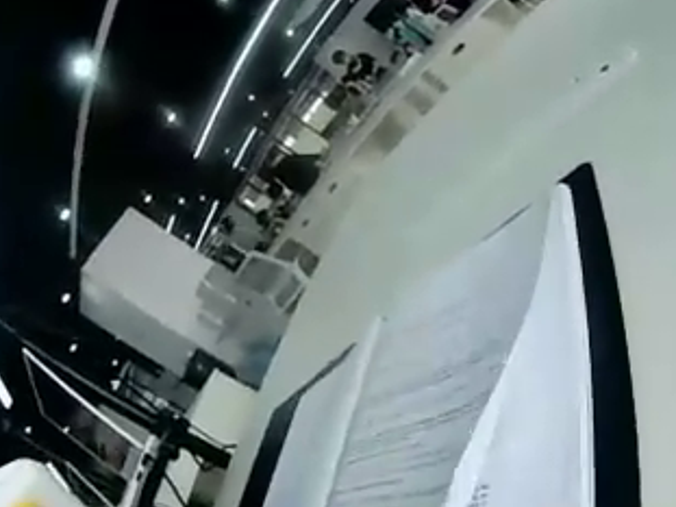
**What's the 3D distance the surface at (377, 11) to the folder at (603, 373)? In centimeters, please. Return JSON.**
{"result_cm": 586.8}

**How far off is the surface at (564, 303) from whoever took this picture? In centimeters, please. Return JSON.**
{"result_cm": 18.3}

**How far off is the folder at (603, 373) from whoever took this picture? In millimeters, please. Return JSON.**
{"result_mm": 144}

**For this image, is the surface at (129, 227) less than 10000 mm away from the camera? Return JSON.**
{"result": true}

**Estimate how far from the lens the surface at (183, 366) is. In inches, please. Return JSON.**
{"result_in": 179.0}

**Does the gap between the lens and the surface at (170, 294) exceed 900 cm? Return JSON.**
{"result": false}

